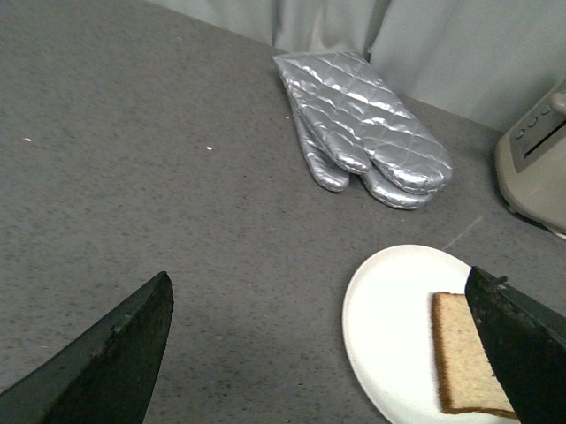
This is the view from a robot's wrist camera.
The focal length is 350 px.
Query: The plate at x=389, y=319 — how far ahead of the fingertips along the approach axis?
Result: approx. 16.5 cm
Query: The plate at x=389, y=319, left of the hand or right of it?
Result: right
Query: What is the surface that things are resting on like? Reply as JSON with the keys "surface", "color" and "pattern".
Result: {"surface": "countertop", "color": "dark gray", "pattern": "speckled"}
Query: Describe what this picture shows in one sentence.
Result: A gripper's dark fingers are over a gray speckled countertop that holds a white plate with a slice of bread, a pair of silver quilted oven mitts, and part of a beige appliance.
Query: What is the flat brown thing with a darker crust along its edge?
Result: A slice of bread
